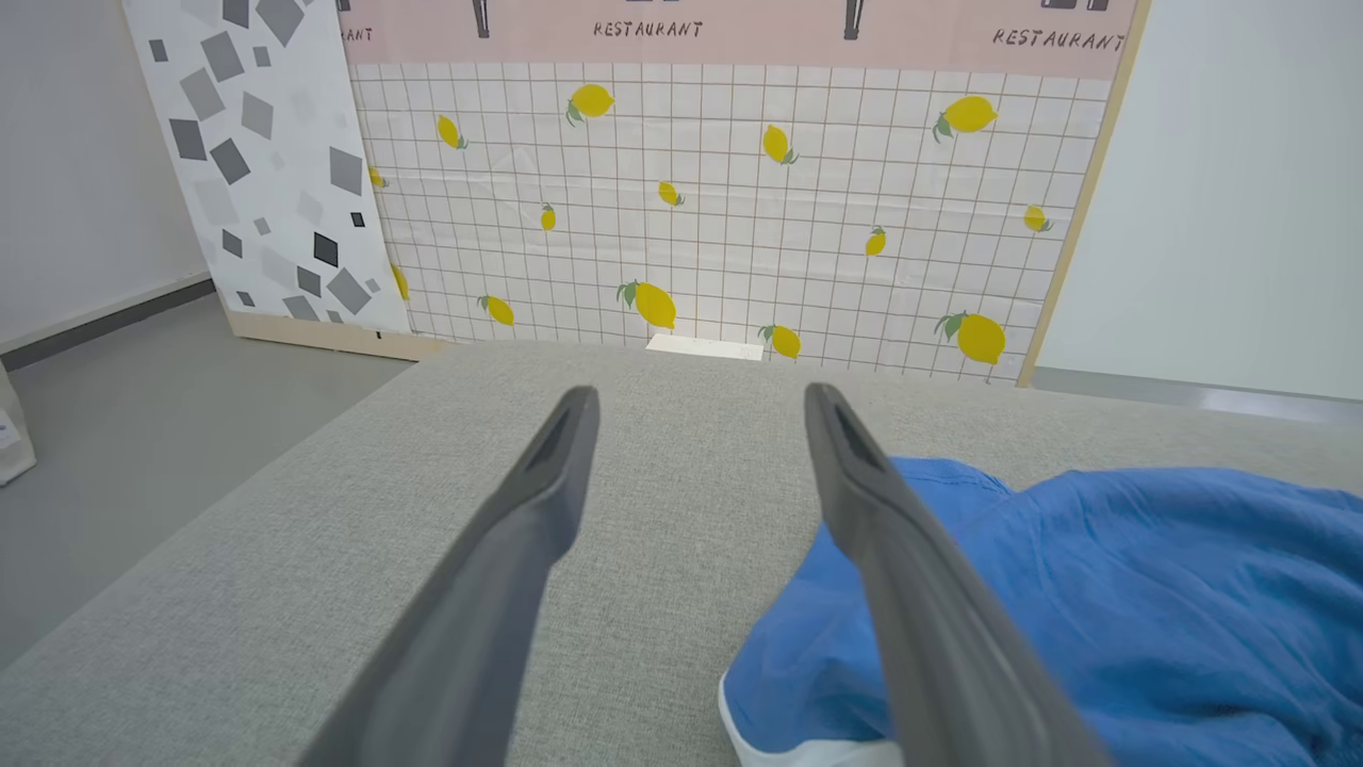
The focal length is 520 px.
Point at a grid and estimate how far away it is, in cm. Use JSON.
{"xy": [754, 259], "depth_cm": 93.6}
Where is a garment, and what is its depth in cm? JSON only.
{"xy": [1171, 576], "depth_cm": 17.6}
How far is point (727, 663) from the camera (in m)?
0.220
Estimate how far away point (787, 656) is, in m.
0.170
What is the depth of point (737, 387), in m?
0.428
